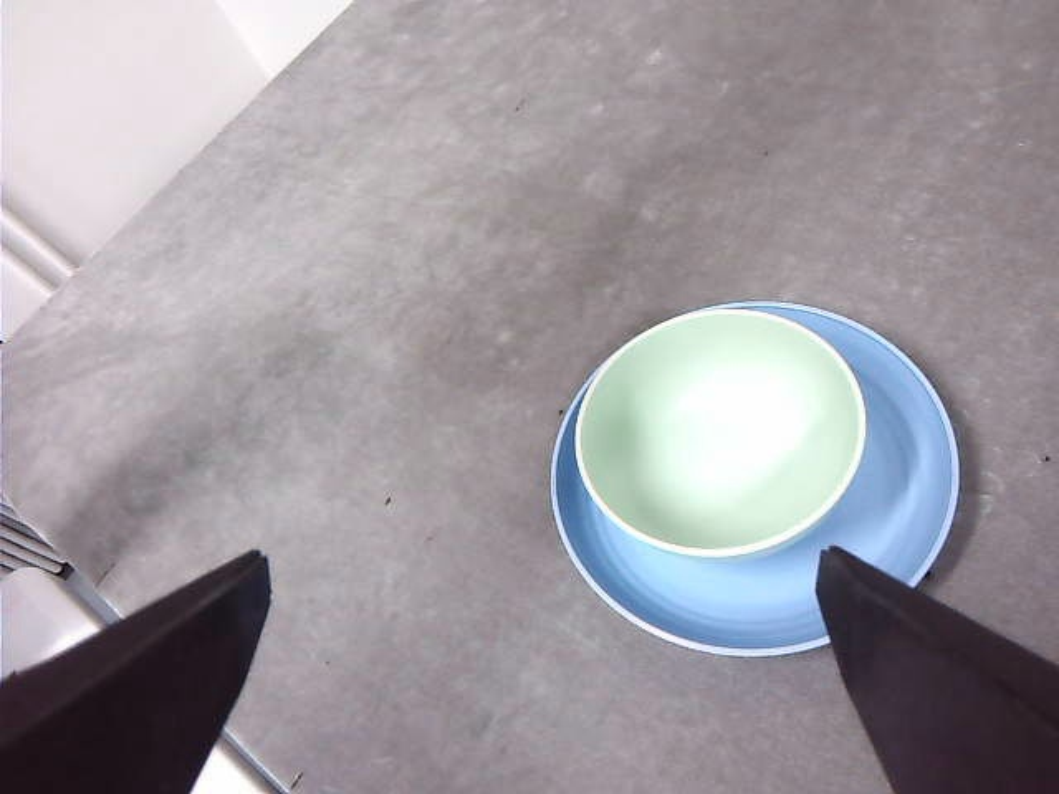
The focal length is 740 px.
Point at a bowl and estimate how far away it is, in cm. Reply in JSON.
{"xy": [720, 430], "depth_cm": 42.4}
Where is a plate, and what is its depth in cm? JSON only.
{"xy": [914, 498], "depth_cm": 36.5}
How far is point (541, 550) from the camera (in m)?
0.422
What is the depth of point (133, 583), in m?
0.503
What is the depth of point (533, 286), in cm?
53.6
